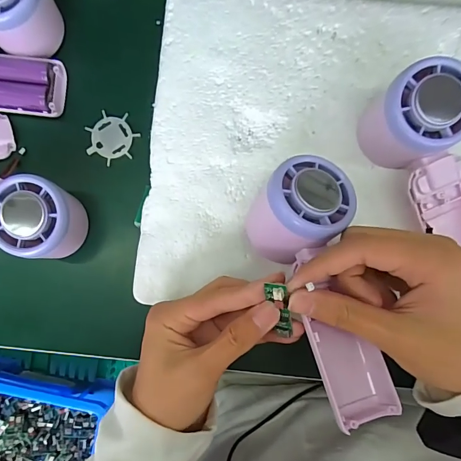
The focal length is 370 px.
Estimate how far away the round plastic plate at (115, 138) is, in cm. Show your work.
Edge pixels: (109, 116), (109, 166)
Actual size ≈ 4.1 cm
Apparent size = 166 − 116 = 50 px
Distance = focal length × actual size ÷ apparent size = 370 × 4.1 ÷ 50 = 30.3 cm
